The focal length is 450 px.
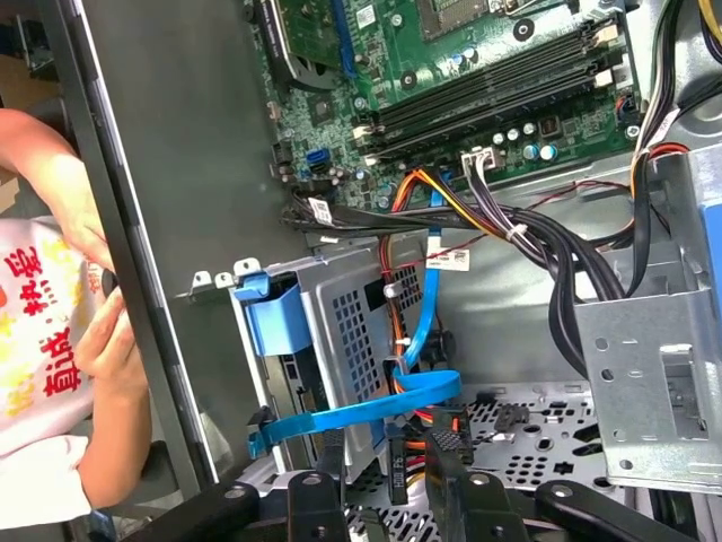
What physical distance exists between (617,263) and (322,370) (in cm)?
14.9

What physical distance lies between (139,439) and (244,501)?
1.909 ft

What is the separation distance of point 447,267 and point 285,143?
171mm

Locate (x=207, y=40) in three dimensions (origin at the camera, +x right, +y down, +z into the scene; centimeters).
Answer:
(-10.6, -16.5, 31.0)

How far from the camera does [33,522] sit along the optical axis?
602mm

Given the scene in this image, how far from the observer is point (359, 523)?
0.199 meters

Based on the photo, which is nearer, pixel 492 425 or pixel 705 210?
pixel 705 210

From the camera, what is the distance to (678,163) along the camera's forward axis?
129mm

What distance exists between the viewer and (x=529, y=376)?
1.026 feet

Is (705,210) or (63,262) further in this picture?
(63,262)

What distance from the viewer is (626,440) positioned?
13.8cm

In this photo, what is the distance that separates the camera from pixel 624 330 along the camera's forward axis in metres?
0.131

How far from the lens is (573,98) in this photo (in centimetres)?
24.8

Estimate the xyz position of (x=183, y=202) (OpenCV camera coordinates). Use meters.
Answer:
(-0.103, -0.043, 0.264)

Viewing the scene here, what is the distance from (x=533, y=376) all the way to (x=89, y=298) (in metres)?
0.688

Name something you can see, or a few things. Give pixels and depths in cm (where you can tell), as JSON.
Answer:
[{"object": "perforated cage", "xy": [351, 306], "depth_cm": 24.0}, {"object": "flat blue wire", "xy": [372, 411]}, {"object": "case wall", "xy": [170, 226], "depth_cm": 24.9}]

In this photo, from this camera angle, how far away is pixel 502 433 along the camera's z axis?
0.272 m

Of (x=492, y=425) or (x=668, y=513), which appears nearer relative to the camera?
(x=668, y=513)
